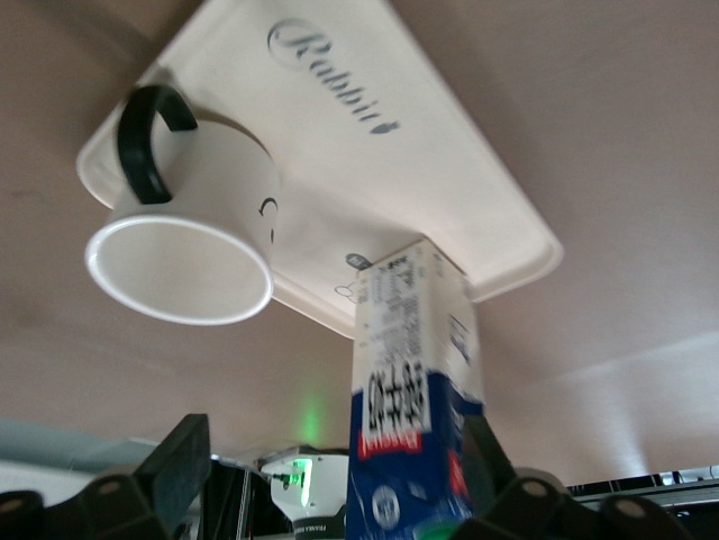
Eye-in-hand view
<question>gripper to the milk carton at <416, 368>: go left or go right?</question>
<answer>Right.</answer>
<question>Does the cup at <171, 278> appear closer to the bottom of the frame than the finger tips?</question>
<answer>No.</answer>
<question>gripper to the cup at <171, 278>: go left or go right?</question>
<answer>Left.</answer>
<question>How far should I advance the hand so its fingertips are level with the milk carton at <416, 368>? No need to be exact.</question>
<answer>121 millimeters.</answer>
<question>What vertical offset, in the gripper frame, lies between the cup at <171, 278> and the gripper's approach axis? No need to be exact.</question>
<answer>51 millimeters up.</answer>
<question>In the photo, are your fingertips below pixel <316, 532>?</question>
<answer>No.</answer>
